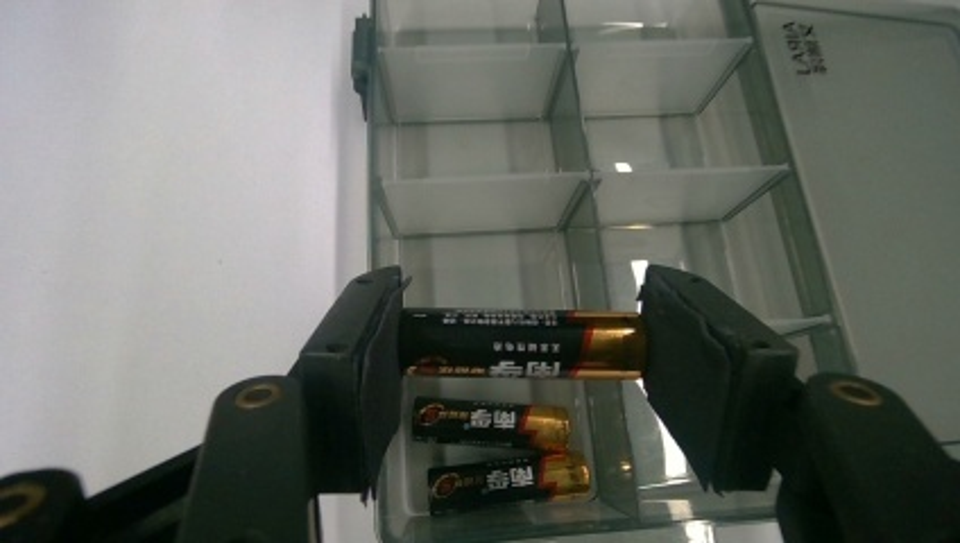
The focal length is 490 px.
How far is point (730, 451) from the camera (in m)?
0.067
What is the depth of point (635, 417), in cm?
16.7
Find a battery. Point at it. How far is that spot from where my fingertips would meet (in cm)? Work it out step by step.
Where the fingertips would meet: pixel (518, 300), depth ≈ 11.2 cm
Battery: pixel (458, 342), depth ≈ 8.4 cm
Forward = object depth - fingertip depth = 8.4 - 11.2 = -2.8 cm
Right of the fingertips ≈ -1.2 cm
Down from the fingertips ≈ 0.6 cm
Total distance = sqrt(forward^2 + right^2 + down^2) = sqrt((-2.8)^2 + (-1.2)^2 + 0.6^2) = 3.1 cm
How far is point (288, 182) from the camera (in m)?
0.189
